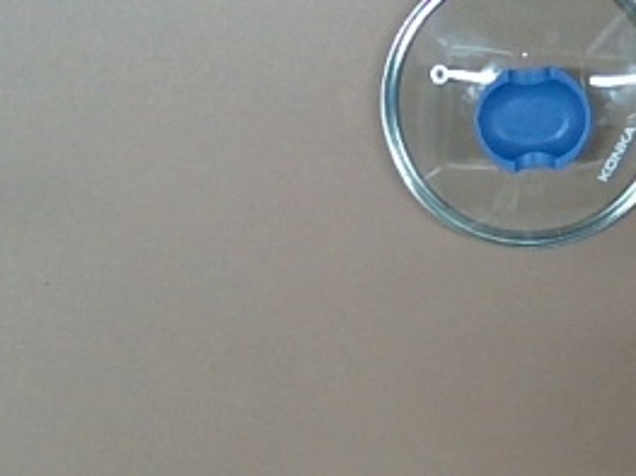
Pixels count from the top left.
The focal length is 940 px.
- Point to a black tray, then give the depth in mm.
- I don't see a black tray.
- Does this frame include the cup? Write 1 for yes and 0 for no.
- 0
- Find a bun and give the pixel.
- I can't answer that: there isn't a bun in the photo.
